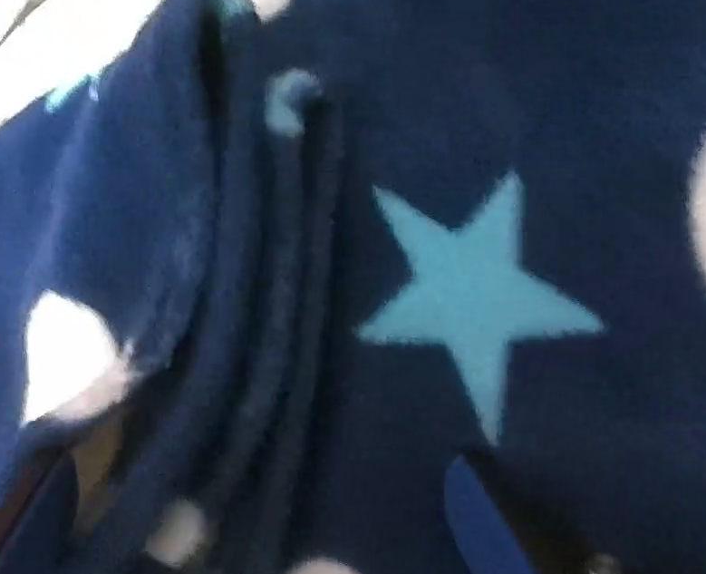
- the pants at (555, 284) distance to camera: 0.101 meters
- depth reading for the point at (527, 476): 0.097 meters
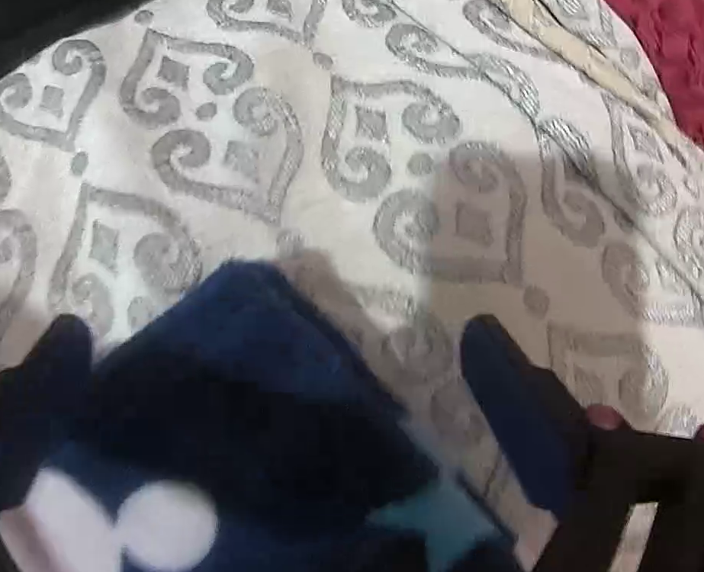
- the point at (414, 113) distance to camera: 0.159 meters
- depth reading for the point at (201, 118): 0.155 meters
